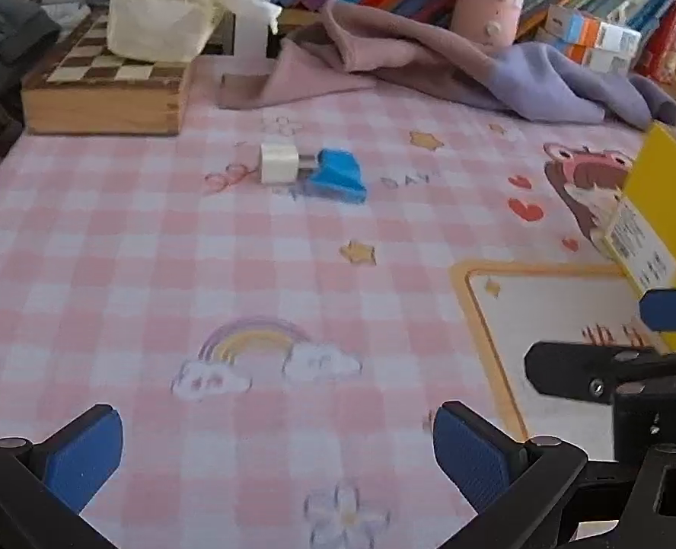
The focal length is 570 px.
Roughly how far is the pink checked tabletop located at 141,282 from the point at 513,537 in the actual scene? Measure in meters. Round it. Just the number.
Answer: 0.31
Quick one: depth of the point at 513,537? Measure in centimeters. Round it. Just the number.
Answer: 7
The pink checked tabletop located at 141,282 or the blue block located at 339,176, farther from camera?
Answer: blue block
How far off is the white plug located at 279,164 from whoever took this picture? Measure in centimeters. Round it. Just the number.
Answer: 43
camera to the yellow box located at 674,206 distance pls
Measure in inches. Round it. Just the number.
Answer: 15
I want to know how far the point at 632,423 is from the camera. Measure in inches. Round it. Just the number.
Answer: 5
